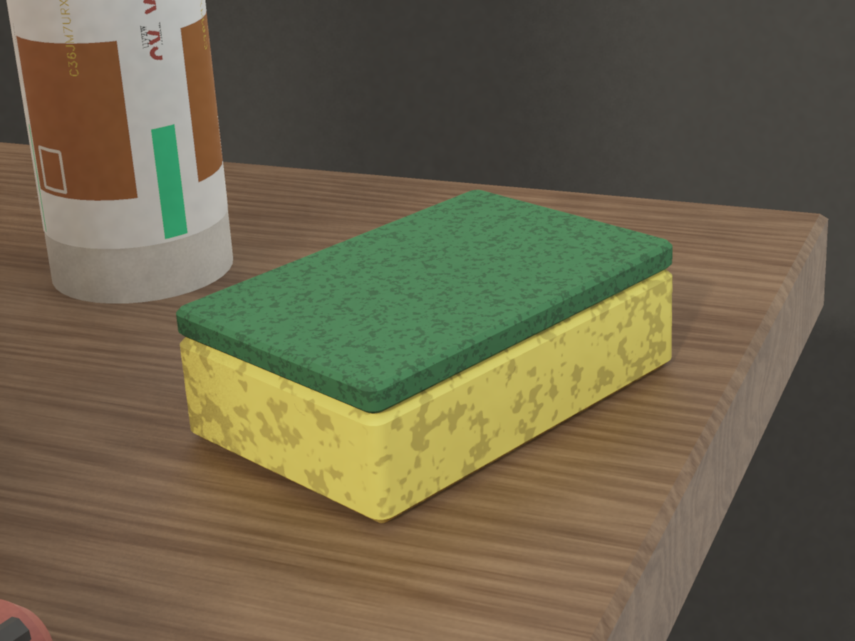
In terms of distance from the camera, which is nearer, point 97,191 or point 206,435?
point 206,435

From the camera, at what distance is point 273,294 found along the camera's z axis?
0.328 metres

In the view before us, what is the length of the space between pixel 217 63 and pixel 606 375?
0.499 metres

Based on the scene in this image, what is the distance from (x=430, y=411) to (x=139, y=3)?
0.458 ft

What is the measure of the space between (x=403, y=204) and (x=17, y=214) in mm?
116

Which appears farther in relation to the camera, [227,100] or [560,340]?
[227,100]

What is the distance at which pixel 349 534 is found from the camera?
297 millimetres

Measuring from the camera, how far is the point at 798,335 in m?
0.415

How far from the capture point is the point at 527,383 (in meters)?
0.318

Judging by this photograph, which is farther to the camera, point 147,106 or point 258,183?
point 258,183

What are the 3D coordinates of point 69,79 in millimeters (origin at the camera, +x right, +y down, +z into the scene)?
(-86, -58, 382)

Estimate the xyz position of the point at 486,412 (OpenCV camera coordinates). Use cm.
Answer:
(1.2, 1.8, 31.1)

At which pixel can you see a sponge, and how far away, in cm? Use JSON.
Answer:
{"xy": [425, 347], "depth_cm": 30.1}

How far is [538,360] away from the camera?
0.319 meters

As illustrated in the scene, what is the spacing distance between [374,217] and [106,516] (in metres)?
0.167

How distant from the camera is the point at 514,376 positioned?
0.314 metres

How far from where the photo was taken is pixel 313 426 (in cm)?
30.2

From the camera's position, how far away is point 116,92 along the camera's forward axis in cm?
38.3
